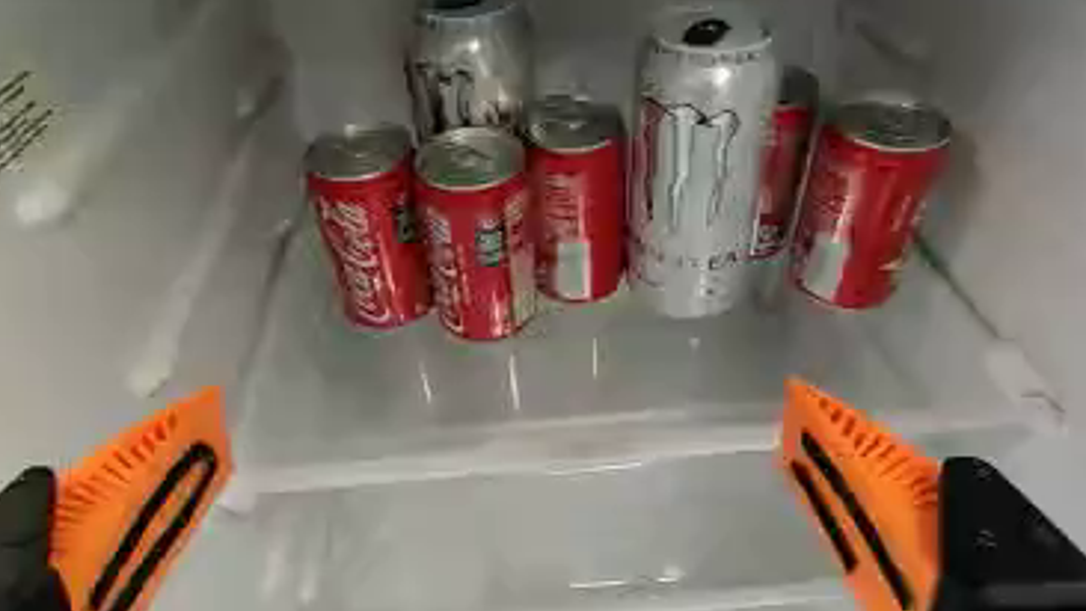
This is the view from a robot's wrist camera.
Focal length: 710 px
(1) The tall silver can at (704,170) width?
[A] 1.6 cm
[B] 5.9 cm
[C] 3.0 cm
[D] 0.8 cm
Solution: B
